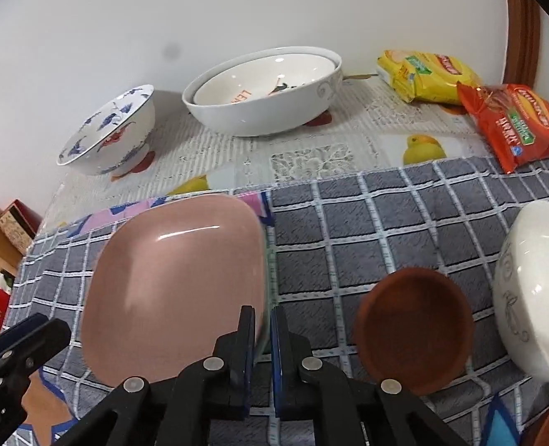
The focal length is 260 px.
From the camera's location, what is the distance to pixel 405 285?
0.430ft

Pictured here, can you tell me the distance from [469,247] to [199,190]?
0.803 ft

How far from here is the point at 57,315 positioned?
7.50 inches

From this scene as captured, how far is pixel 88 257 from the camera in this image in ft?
0.74

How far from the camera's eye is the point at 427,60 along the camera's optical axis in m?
0.26

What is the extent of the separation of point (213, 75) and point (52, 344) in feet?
1.20

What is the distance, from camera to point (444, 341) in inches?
4.33

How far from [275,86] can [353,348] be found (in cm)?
34.6

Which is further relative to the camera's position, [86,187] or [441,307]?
[86,187]

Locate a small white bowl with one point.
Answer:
[544,290]

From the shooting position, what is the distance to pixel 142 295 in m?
0.17

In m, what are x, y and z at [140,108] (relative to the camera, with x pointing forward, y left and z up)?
(0.264, 0.163, 0.146)

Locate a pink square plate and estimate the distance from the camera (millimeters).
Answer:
[174,282], 174 millimeters

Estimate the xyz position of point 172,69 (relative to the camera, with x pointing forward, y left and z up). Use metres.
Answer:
(0.340, 0.161, 0.255)

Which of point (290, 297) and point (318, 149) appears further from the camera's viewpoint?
point (318, 149)

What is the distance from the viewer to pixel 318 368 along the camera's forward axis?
7.2cm

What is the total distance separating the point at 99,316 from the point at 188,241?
0.09m

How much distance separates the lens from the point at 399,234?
0.18m

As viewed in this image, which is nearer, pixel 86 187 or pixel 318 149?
pixel 318 149
